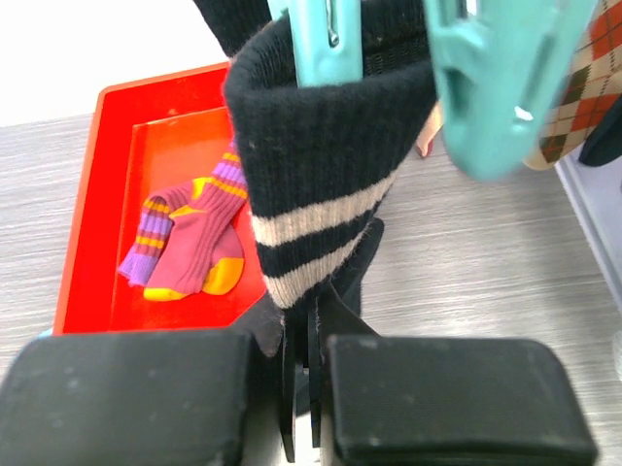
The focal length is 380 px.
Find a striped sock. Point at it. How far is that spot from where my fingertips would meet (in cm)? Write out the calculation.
Where the fingertips would meet: at (305, 278), depth ≈ 14.9 cm
Striped sock: at (137, 267), depth ≈ 49.5 cm
Ahead = object depth − fingertip depth = 49.5 − 14.9 = 34.6 cm
Right of the fingertips ≈ -22.6 cm
Down from the fingertips ≈ 2.8 cm
Distance = √(ahead² + right² + down²) = √(34.6² + (-22.6)² + 2.8²) = 41.4 cm
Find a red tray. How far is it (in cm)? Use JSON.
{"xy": [160, 130], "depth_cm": 64.4}
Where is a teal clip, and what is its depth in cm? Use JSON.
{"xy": [501, 53], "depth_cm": 6.2}
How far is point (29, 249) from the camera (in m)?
0.57
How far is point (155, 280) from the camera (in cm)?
48.5
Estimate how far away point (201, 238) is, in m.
0.50
